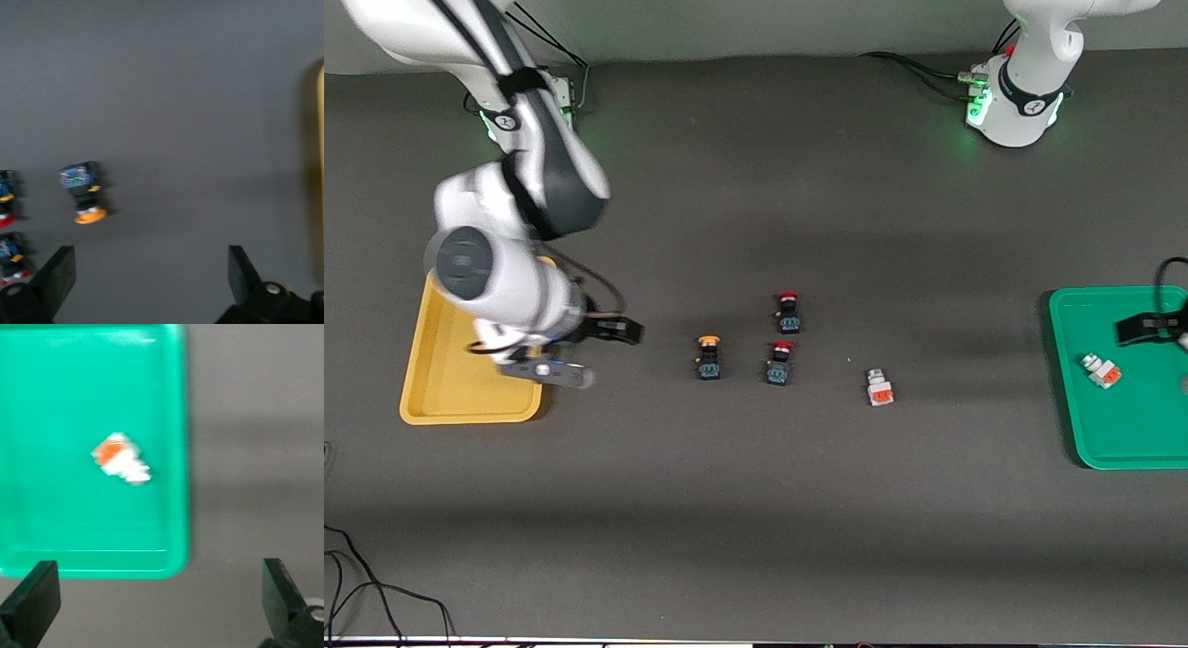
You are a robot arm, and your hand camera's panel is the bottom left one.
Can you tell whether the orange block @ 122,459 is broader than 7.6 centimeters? no
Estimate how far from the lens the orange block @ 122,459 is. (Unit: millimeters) 411 millimeters
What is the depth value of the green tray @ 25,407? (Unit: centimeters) 43.0 centimeters
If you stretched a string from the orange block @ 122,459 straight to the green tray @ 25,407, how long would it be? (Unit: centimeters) 13.7 centimeters
